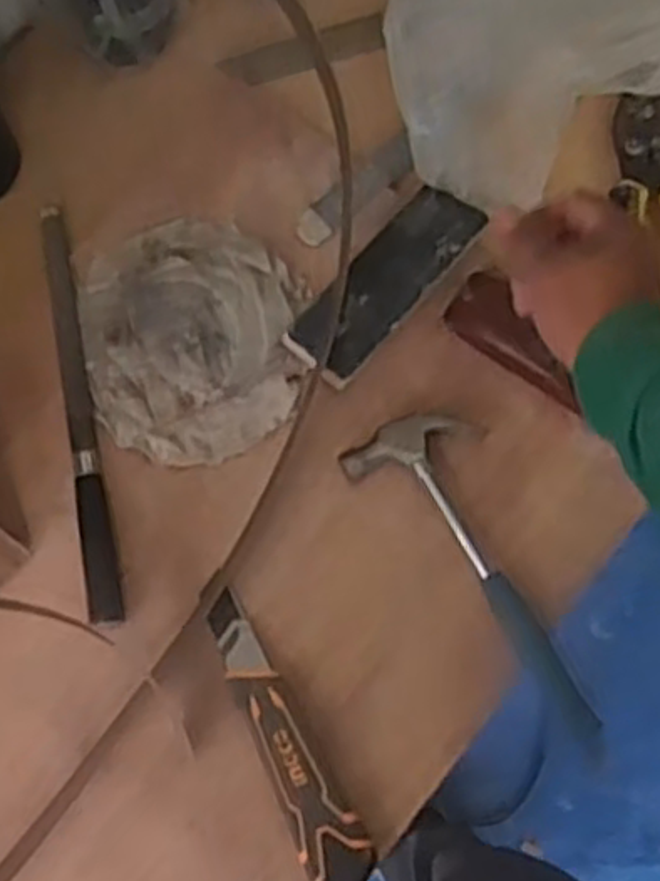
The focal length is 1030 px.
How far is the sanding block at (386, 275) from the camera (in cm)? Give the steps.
Endpoints: (457, 198), (306, 359)
Real span ≈ 16.3 cm
Span in the image = √((457 − 306)² + (359 − 198)²) = 221 px
Depth = focal length × real span ÷ span in the image = 1030 × 16.3 ÷ 221 = 76.0 cm
